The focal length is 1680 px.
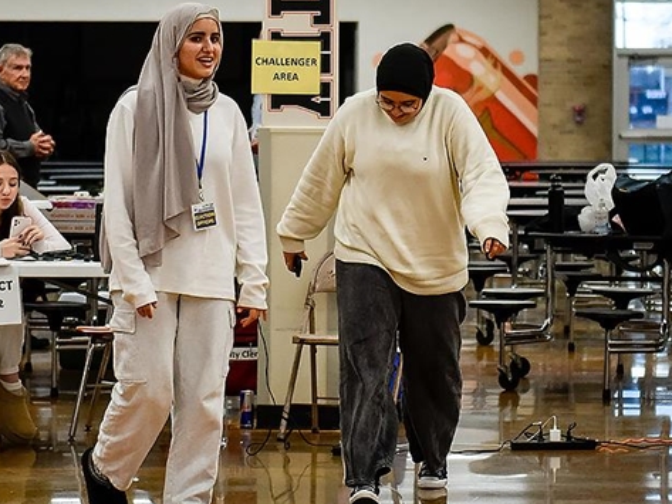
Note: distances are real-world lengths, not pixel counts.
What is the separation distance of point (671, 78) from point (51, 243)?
53.6ft

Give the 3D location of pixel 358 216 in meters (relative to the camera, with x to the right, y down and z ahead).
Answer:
(0.07, -0.11, 5.19)

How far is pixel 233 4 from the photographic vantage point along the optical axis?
71.5ft

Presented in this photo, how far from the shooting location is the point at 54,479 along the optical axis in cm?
568

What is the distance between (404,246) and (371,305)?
0.21m

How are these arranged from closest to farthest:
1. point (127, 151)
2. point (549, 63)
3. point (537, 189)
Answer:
point (127, 151) → point (537, 189) → point (549, 63)

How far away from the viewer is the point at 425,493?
5425 mm

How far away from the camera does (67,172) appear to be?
54.6ft

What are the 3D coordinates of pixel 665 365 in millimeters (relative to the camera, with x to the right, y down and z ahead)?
(1725, 595, 8879)

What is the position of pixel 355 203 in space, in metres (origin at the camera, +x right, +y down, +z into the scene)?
(0.06, -0.15, 5.21)

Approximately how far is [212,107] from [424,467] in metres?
1.50

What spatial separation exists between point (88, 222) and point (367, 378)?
333 centimetres

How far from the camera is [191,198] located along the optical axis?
14.8ft

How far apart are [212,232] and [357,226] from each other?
721mm

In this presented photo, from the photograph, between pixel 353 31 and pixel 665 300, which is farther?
pixel 353 31

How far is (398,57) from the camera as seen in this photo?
16.8ft

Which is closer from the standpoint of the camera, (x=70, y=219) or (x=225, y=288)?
(x=225, y=288)

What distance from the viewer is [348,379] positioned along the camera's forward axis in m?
5.22

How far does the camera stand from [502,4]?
2180cm

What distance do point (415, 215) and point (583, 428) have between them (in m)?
2.04

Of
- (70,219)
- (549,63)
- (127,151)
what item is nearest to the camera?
(127,151)

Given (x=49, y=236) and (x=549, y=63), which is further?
(x=549, y=63)

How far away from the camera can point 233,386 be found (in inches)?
283
